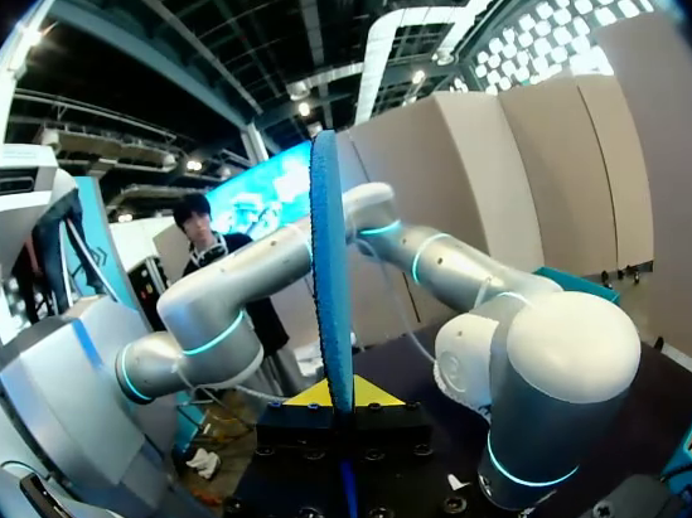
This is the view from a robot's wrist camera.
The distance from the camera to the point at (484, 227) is 1.65 metres.
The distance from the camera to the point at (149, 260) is 2.12 metres.
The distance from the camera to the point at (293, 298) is 2.25 metres.
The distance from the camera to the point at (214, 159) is 5.70 metres.
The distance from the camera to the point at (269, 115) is 5.54 metres.
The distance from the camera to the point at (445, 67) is 4.76 metres.
